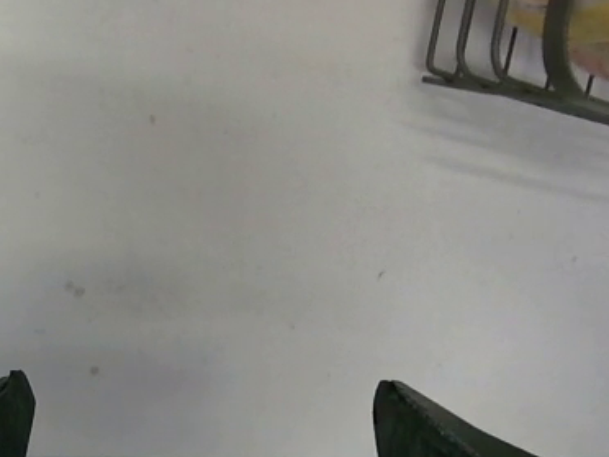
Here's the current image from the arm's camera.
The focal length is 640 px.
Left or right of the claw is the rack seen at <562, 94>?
right

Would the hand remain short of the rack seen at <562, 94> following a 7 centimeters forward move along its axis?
yes

